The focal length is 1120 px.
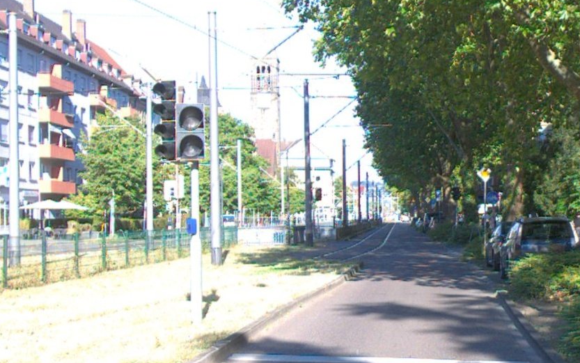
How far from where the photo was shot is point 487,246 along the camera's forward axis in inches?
1488

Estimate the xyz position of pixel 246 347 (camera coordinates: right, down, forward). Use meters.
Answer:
(-0.48, 1.77, 12.72)

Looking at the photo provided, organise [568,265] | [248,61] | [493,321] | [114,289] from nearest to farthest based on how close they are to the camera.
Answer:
1. [493,321]
2. [568,265]
3. [114,289]
4. [248,61]

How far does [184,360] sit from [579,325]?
4487mm

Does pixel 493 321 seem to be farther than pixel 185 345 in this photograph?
Yes

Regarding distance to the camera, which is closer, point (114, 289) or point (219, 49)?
point (114, 289)

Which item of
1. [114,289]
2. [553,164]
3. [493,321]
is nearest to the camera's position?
[493,321]

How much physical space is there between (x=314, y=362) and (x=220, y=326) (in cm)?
214

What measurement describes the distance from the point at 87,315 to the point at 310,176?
38.7 metres

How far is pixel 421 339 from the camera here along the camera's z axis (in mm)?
13669

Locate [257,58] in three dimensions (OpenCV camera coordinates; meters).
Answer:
(-0.98, -3.66, 35.68)

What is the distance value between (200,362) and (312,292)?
9540mm

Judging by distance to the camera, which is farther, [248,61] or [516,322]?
[248,61]

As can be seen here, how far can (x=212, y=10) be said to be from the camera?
35.7 meters

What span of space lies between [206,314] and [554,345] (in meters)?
5.31

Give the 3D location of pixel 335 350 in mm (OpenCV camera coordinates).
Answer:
(502, 1800, 12531)

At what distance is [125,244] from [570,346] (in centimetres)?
2314

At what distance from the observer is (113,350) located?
12.1 meters

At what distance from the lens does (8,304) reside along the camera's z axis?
1861cm

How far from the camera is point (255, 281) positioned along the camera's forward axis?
23.6 metres

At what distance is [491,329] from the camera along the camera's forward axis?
14677 millimetres

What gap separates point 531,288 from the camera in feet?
65.6

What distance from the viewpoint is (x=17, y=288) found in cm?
2237
